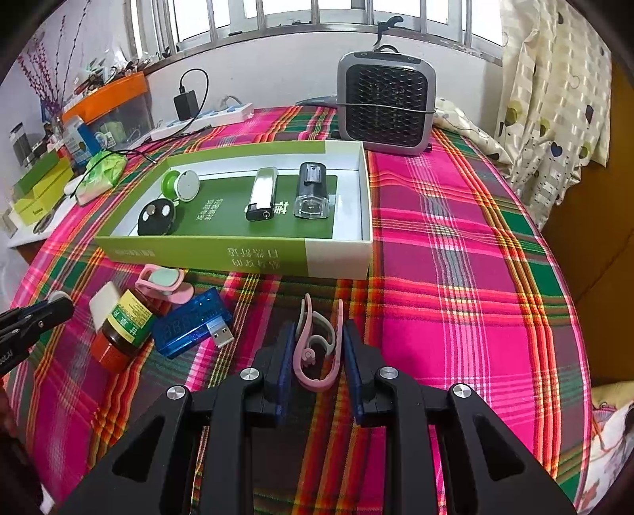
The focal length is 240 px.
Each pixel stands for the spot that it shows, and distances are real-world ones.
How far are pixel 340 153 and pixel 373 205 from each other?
7.1cm

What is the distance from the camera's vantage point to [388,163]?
0.247 m

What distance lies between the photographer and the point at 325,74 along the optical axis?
1.582ft

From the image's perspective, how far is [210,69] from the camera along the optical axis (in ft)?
1.510

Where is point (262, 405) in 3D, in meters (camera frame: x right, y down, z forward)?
(-0.017, 0.044, 0.067)

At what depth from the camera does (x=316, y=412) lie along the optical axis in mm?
106

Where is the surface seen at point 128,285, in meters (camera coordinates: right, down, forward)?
(-0.158, 0.016, 0.163)

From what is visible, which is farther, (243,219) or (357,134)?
(357,134)

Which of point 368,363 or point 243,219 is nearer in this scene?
point 368,363

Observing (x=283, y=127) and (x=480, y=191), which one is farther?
(x=283, y=127)

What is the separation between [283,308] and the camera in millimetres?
146

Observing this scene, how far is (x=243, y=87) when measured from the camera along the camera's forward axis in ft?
1.680

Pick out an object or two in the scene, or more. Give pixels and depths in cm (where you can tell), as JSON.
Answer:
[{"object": "curtain", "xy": [555, 99]}, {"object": "pink clip", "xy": [163, 283], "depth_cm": 13.6}, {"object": "green spool", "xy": [180, 186], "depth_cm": 20.8}, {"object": "brown bottle", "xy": [125, 321], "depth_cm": 11.1}, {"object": "black round fob", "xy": [157, 216], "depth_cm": 18.8}, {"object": "grey fan heater", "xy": [386, 105], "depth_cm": 22.1}]

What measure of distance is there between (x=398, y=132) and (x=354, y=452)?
0.973ft

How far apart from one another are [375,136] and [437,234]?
0.151 meters

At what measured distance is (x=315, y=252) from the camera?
0.453 ft

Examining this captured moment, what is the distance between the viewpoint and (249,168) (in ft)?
0.818

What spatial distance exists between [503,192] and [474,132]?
0.718ft
